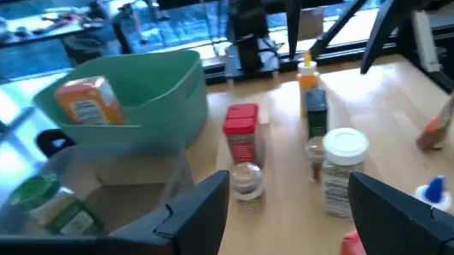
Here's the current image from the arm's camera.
A person facing toward the camera: which side of the white-capped jar seen at [344, 140] is the green-lidded jar seen at [50, 203] on for them, right or left? Answer: right
If the image were flipped so that up becomes down, which side of the white-capped jar seen at [344, 140] would the green-lidded jar seen at [50, 203] be on, right or left? Answer: left
